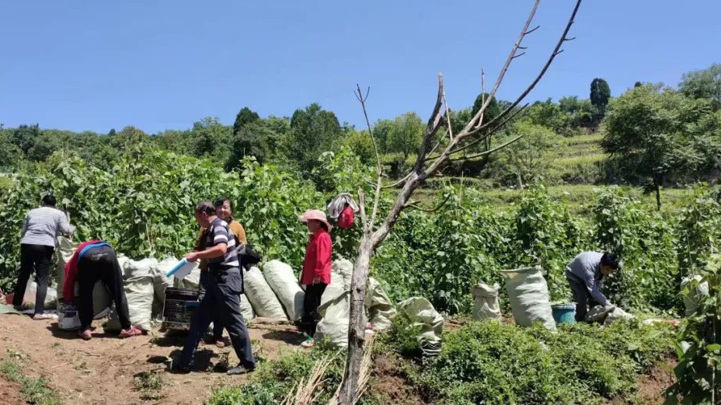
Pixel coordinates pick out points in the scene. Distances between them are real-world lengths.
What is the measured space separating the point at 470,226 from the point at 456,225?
0.24 m

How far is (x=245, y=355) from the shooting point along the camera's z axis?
5.20m

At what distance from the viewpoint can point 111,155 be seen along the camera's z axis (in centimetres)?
895

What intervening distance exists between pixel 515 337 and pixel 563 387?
2.08 ft

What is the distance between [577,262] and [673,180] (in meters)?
34.6

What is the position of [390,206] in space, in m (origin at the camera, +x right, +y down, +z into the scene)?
(0.43, 0.06, 9.00)

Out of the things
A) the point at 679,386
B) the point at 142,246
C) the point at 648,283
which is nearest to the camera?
the point at 679,386

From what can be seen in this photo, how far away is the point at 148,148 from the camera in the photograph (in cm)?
820

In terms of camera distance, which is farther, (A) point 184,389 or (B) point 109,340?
(B) point 109,340

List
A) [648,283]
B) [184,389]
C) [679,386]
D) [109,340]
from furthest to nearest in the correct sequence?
[648,283] → [109,340] → [184,389] → [679,386]

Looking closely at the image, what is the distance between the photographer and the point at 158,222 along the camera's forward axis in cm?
760

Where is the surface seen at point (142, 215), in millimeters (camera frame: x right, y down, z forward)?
(-2610, 159, 7345)

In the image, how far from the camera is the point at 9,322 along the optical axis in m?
6.20

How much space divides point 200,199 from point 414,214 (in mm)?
3265

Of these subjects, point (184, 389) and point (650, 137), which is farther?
point (650, 137)

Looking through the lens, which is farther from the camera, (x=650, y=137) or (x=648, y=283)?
(x=650, y=137)

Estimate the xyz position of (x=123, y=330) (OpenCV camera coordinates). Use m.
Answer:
(-2.37, 1.29, 6.16)

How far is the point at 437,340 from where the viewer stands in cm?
555

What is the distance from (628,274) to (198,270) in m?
6.05

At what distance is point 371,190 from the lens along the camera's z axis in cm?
866

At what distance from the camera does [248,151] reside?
5862cm

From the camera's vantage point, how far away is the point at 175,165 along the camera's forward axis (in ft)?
27.7

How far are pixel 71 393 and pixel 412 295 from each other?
4733 mm
